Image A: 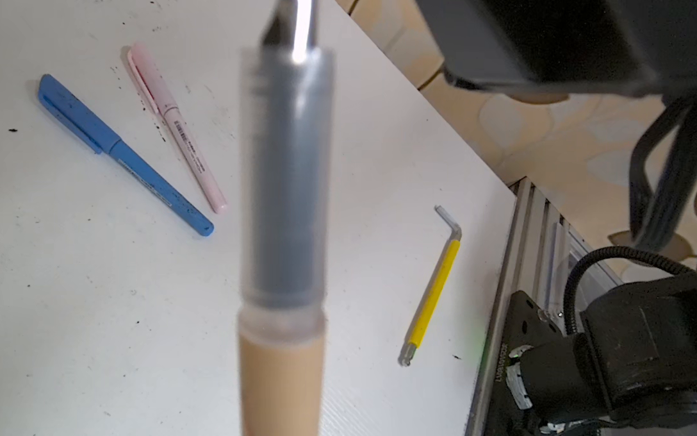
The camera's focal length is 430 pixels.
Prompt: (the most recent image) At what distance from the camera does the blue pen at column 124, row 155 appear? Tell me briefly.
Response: Somewhere near 261 millimetres.

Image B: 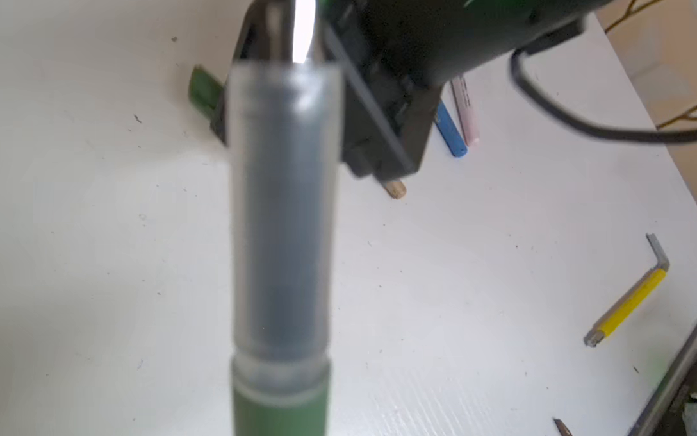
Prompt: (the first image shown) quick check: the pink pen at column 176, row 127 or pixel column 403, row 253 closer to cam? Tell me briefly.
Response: The pink pen at column 176, row 127 is the nearer one.

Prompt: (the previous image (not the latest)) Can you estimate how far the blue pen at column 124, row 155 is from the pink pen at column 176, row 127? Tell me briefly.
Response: roughly 49 millimetres

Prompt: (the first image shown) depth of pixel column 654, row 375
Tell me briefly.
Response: Around 310 millimetres.

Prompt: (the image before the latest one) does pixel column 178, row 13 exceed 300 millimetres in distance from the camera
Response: Yes.

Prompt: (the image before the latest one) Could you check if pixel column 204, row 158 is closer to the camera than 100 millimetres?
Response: No.

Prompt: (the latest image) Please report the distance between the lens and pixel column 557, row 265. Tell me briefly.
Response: The depth is 394 millimetres.

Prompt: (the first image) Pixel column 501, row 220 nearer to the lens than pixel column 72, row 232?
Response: No.

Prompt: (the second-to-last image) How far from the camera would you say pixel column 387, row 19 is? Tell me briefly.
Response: The depth is 611 millimetres.

